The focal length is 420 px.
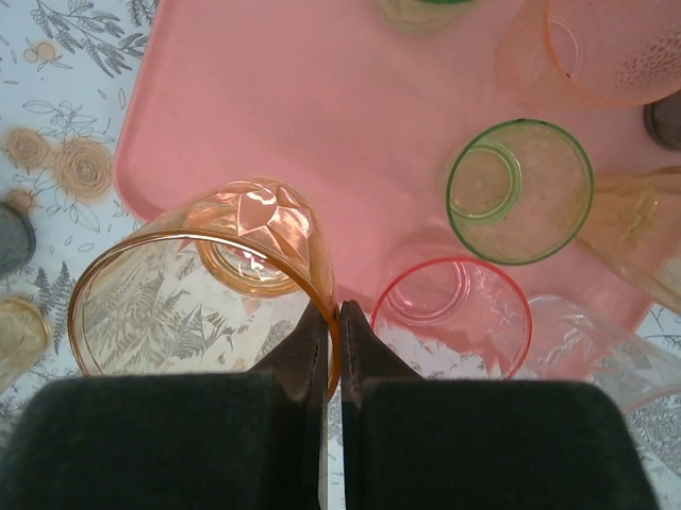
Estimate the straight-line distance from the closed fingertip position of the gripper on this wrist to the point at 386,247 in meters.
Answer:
0.153

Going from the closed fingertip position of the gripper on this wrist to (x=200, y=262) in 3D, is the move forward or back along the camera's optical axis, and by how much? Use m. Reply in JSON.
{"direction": "forward", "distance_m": 0.029}

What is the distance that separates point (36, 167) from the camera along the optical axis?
0.965ft

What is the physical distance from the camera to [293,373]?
81 millimetres

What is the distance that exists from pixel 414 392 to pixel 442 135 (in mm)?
266

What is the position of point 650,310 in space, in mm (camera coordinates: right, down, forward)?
(228, 43, 307)

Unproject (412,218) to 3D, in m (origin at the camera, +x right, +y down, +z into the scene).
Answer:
(0.048, -0.024, 0.292)

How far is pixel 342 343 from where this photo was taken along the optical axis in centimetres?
10.2

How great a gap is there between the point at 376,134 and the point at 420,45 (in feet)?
0.202

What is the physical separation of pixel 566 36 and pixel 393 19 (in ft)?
0.356

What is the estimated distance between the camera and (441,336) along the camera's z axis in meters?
0.311

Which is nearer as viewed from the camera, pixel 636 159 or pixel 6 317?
pixel 636 159

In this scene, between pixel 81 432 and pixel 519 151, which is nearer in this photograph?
pixel 81 432

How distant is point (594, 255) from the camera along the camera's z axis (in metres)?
0.293

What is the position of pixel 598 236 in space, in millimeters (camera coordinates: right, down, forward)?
(155, -10, 251)

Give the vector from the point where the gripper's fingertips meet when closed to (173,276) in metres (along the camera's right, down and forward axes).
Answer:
(-0.067, -0.010, 0.020)

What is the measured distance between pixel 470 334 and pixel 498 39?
20.1cm

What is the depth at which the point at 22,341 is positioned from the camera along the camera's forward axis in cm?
30.8

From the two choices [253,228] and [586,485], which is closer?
[586,485]

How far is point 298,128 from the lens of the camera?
0.279 m

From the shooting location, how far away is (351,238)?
0.297 meters

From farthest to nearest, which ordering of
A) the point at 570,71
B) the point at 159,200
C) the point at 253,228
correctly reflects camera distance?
the point at 159,200 → the point at 570,71 → the point at 253,228

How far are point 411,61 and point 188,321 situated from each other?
20.9 centimetres

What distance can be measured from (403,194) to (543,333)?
147 millimetres

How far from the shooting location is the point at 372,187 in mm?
287

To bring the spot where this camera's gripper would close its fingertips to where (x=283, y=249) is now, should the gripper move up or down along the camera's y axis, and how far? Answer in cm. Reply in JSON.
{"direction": "up", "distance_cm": 2.0}

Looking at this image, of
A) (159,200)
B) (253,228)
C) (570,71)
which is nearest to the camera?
(253,228)
